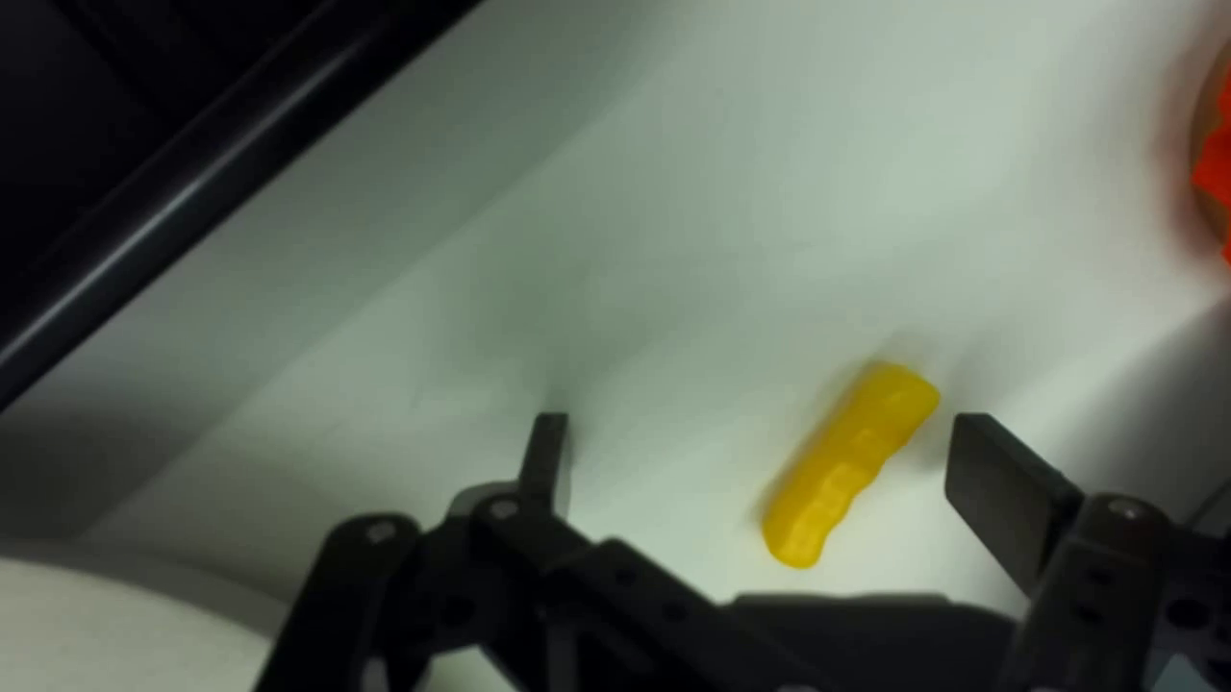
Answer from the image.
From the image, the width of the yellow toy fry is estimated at 0.017 m.
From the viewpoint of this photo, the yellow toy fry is 0.163 m away.
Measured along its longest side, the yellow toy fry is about 0.054 m.
